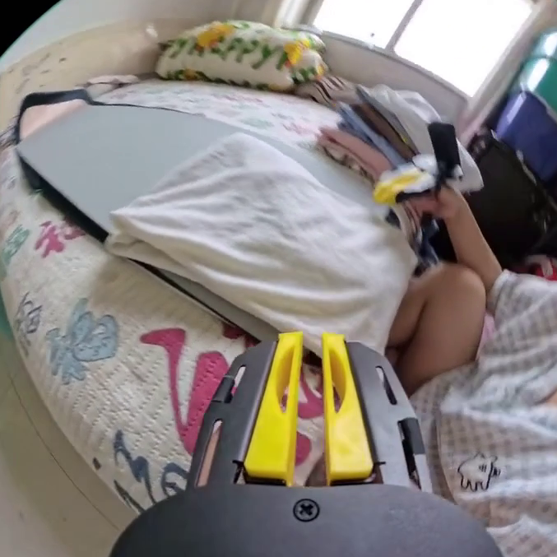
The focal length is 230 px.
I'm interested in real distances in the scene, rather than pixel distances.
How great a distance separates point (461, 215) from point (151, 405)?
1.847ft

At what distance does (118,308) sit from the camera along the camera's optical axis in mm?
211

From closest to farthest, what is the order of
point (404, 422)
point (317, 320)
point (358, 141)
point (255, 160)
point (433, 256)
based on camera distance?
point (404, 422), point (317, 320), point (255, 160), point (358, 141), point (433, 256)

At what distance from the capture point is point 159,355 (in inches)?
7.43

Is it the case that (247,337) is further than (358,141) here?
No

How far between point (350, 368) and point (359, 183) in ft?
1.88

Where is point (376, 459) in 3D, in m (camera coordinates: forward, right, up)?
(0.049, 0.028, -0.052)

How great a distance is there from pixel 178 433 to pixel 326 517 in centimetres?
16.3

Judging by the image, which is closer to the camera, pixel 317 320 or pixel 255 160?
pixel 317 320

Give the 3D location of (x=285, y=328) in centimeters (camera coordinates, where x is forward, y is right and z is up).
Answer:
(21.5, 0.7, -4.7)

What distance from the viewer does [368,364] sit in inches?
3.43

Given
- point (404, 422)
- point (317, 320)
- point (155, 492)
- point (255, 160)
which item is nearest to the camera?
point (404, 422)

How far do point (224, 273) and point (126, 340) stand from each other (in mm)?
115

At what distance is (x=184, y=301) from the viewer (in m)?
0.23

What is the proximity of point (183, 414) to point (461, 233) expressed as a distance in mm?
552

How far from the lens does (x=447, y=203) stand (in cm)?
35.7

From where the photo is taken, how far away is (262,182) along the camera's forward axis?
0.29 meters

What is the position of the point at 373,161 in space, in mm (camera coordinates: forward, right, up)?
(586, 253, 342)

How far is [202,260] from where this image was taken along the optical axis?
0.22 metres

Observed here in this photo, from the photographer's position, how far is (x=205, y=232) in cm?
23.7

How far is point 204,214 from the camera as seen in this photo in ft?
0.82

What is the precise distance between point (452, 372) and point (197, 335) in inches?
19.79

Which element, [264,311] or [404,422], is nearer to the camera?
[404,422]
